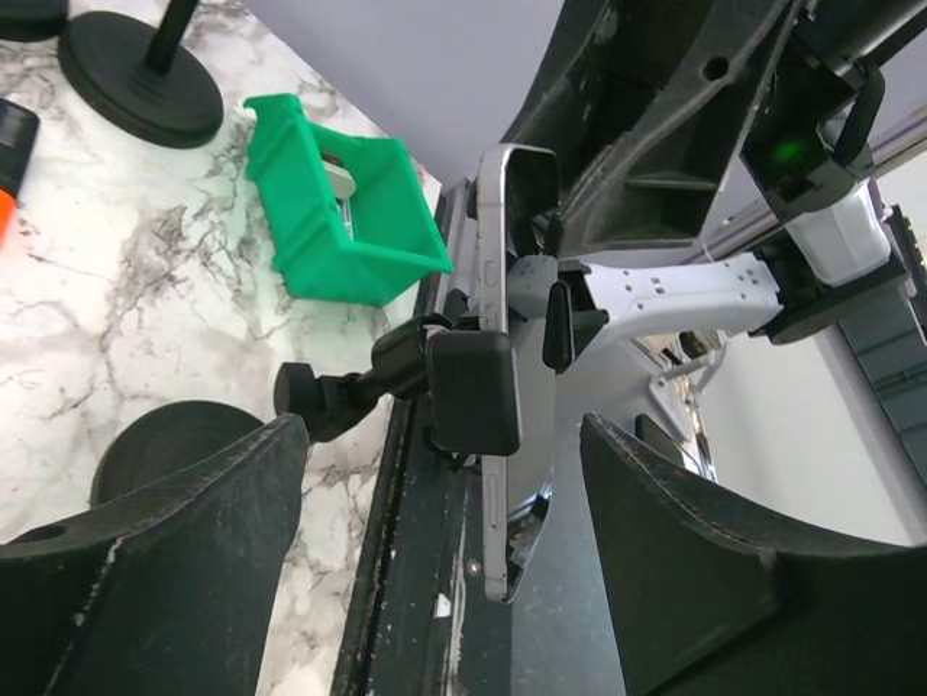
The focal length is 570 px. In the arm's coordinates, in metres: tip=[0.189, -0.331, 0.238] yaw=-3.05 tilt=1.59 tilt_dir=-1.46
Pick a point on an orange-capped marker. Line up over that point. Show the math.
Orange-capped marker: pixel (23, 116)
Where the gripper would land: (140, 619)
Gap right in the picture ≈ -0.167 m
Gap up in the picture ≈ 0.243 m
Picture right, in the arm's axes = (cos(yaw), sin(yaw)) = (cos(-3.05), sin(-3.05)) = (-0.996, -0.091)
Picture up, in the arm's axes = (-sin(yaw), cos(yaw)) = (0.091, -0.996)
Move = gap right × picture right + gap up × picture up = -0.167 × (-0.996, -0.091) + 0.243 × (0.091, -0.996) = (0.188, -0.227) m
New position = tip + move = (0.189, -0.331) + (0.188, -0.227) = (0.377, -0.558) m
Length of the move = √(0.188² + (-0.227)²) = 0.295 m
Lined up before moving (within 0.02 m)? 0.295 ≥ 0.02, so no
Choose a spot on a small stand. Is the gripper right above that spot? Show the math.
Small stand: pixel (133, 71)
Where the gripper would land: (140, 619)
Gap right in the picture ≈ -0.142 m
Gap up in the picture ≈ 0.336 m
Picture right, in the arm's axes = (cos(yaw), sin(yaw)) = (cos(-3.05), sin(-3.05)) = (-0.996, -0.091)
Picture up, in the arm's axes = (-sin(yaw), cos(yaw)) = (0.091, -0.996)
Move = gap right × picture right + gap up × picture up = -0.142 × (-0.996, -0.091) + 0.336 × (0.091, -0.996) = (0.172, -0.322) m
New position = tip + move = (0.189, -0.331) + (0.172, -0.322) = (0.361, -0.653) m
Length of the move = √(0.172² + (-0.322)²) = 0.365 m
Lined up (within 0.02 m)? 0.365 ≥ 0.02, so no
